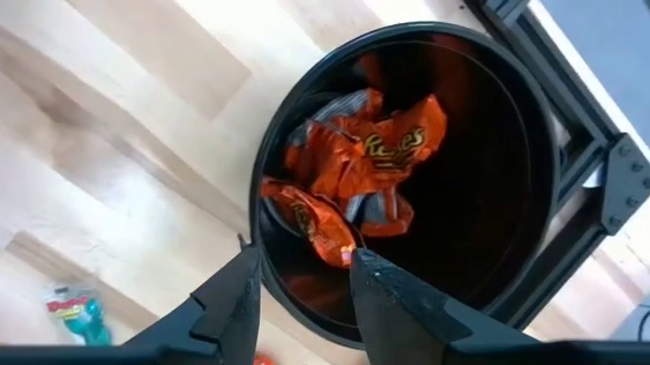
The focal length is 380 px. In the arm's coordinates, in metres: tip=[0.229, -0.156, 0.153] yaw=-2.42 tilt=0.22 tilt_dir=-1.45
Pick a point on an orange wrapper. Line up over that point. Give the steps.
Orange wrapper: pixel (308, 211)
Going straight down, the gripper lands at: (270, 199)
Error right in the image ≈ 0.023 m
Error up in the image ≈ -0.007 m
Image right, in the arm's axes = (cos(yaw), sin(yaw)) = (cos(-2.42), sin(-2.42)) = (-0.751, -0.661)
Image up, in the arm's axes = (-sin(yaw), cos(yaw)) = (0.661, -0.751)
Move = error right · image right + error up · image up = 0.023 · (-0.751, -0.661) + (-0.007) · (0.661, -0.751) = (-0.022, -0.010) m
Target = tip + move = (0.229, -0.156) + (-0.022, -0.010) = (0.207, -0.166) m
Distance to move = √((-0.022)² + (-0.010)²) = 0.024 m
Lined up before moving (within 0.02 m)? 0.024 ≥ 0.02, so no
